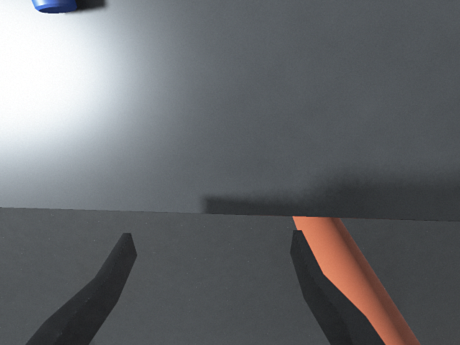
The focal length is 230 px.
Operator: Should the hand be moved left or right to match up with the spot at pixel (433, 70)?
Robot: Right, no doubt.
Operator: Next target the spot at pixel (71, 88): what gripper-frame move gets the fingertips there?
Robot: 8.1cm to the left, 8.0cm up and 4.2cm forward in the gripper frame.
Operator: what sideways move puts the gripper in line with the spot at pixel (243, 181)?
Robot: Just about 2.0cm to the right.
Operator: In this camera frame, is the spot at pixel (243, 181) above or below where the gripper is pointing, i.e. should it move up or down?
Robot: Shift up, then it points at the spot at pixel (243, 181).
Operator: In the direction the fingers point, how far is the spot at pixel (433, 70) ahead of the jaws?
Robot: Still 3.8cm.
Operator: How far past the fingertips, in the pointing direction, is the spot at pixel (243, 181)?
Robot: About 3.9cm, forward only.
